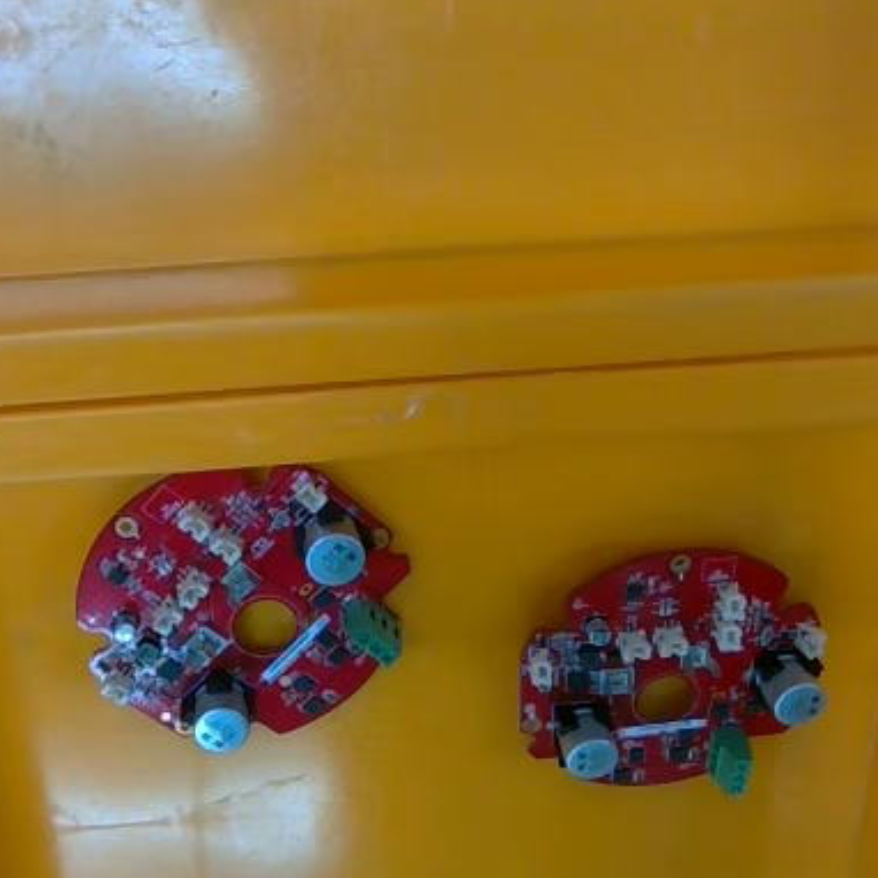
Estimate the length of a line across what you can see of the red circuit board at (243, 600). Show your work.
Physical span ≈ 8.7 cm
Edges: (76, 604), (382, 597)
Span in the image = √((382 − 76)² + (604 − 597)²) = 306 px
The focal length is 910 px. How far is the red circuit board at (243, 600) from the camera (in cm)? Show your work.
Distance from the camera = focal length × physical span / span in the image = 910 × 8.7 / 306 = 25.9 cm
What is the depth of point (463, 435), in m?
0.19
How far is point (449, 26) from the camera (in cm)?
21.9
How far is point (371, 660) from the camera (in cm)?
27.5
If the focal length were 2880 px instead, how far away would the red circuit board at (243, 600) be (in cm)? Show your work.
Distance from the camera = focal length × physical span / span in the image = 2880 × 8.7 / 306 = 81.9 cm
